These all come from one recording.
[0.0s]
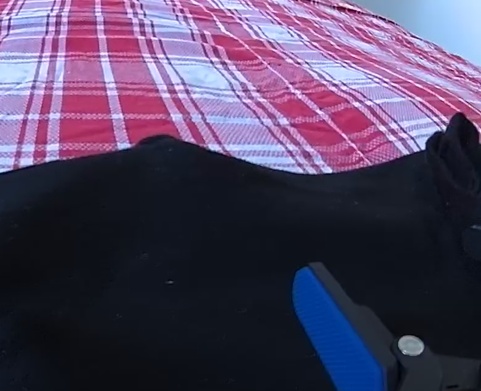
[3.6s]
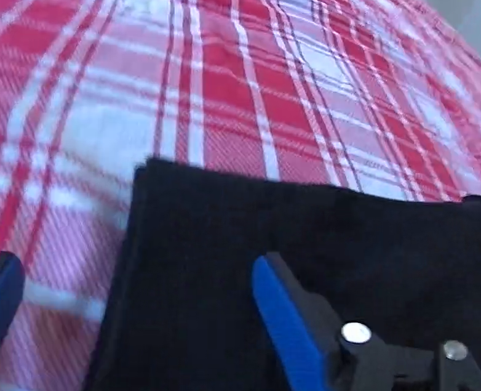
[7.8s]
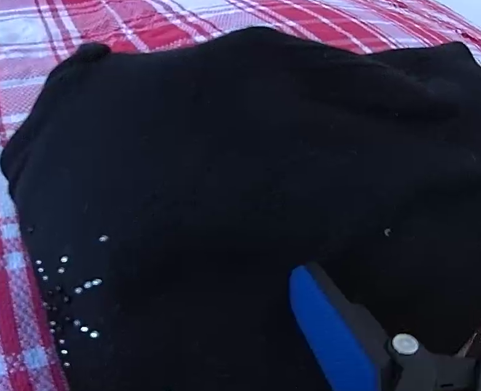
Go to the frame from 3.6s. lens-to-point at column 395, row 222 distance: 0.194 m
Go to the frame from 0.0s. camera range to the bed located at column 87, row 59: 0.302 m
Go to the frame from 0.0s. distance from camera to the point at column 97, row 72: 0.285 m
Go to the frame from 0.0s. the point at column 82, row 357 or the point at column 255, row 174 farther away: the point at column 255, row 174
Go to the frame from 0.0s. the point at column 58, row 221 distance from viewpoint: 0.129 m
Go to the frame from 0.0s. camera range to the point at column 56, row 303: 0.113 m
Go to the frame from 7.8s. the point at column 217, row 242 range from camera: 0.116 m
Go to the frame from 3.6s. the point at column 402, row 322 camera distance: 0.155 m
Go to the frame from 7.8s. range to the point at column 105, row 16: 0.269 m
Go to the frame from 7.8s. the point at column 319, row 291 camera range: 0.101 m
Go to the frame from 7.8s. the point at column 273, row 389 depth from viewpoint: 0.100 m
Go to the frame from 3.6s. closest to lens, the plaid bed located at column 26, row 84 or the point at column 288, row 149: the plaid bed located at column 26, row 84
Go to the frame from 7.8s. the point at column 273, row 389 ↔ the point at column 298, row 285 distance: 0.032 m
